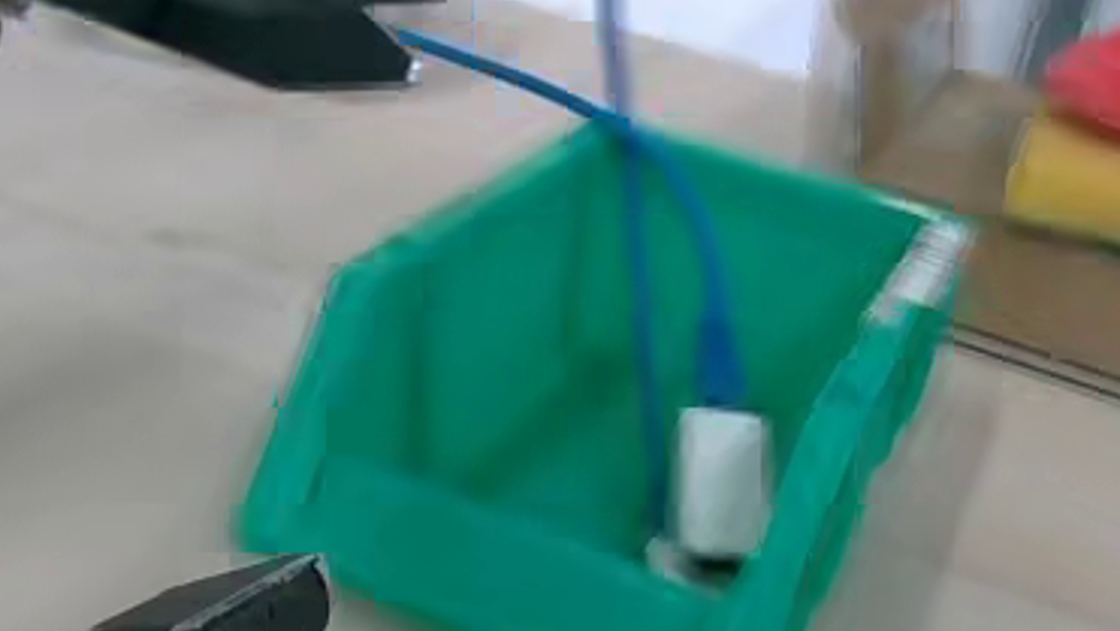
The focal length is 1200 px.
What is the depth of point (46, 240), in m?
0.409
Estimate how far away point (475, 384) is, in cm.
29.1
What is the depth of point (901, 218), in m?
0.327
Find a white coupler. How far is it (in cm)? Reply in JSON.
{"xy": [723, 478], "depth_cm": 26.7}
